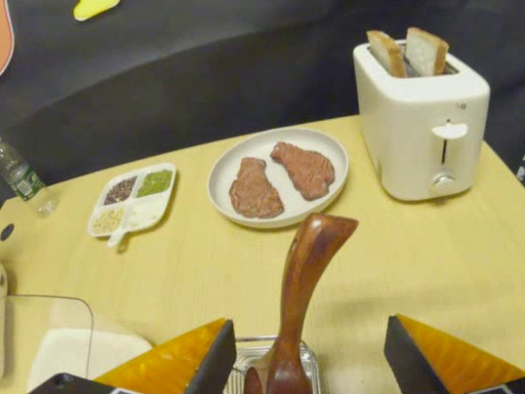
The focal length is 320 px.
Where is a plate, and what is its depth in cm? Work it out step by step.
Location: (308, 138)
Opposite edges: (208, 195), (348, 161)
Span in the image = √((348 - 208)² + (195 - 161)²) = 144 px
True span ≈ 20.6 cm
Distance from the camera = focal length · true span / span in the image = 320 · 20.6 / 144 = 45.8 cm
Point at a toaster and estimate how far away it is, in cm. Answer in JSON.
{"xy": [422, 111], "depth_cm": 27.5}
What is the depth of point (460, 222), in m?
0.345
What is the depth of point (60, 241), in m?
0.435
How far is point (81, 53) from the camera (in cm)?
44.7
